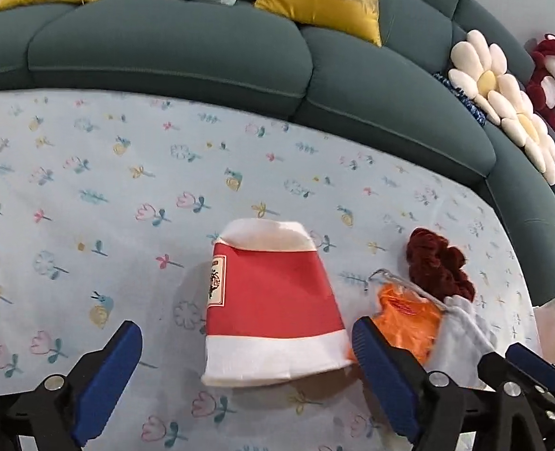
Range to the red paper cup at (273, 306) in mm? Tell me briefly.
The red paper cup at (273, 306) lies at roughly 137 millimetres from the camera.
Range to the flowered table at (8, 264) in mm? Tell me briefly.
The flowered table at (8, 264) lies at roughly 124 millimetres from the camera.
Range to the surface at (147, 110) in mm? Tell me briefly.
The surface at (147, 110) lies at roughly 241 millimetres from the camera.
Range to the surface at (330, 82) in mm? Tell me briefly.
The surface at (330, 82) lies at roughly 608 millimetres from the camera.
